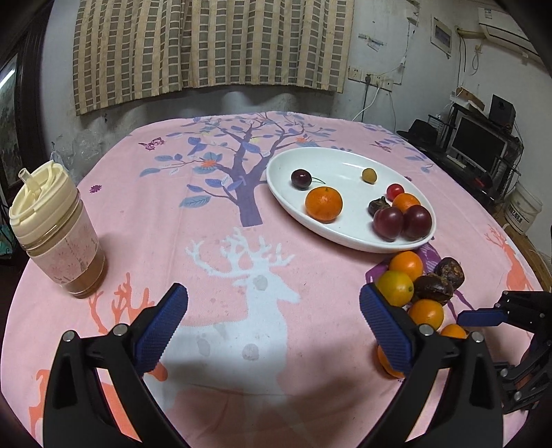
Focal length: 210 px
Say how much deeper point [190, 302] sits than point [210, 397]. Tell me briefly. It's 57 millimeters deeper.
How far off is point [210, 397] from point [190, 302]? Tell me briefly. About 83 millimeters apart.
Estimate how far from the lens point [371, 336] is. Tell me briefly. Roughly 152 millimeters.
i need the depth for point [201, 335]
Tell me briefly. 145 millimeters from the camera.
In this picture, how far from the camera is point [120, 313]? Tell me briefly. I'd say 143 millimeters.
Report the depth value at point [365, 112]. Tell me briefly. About 1078 millimeters from the camera.
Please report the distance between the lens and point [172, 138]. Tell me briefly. It's roughly 439 millimeters from the lens.
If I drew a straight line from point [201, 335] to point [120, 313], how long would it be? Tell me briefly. Best guess: 82 millimeters.
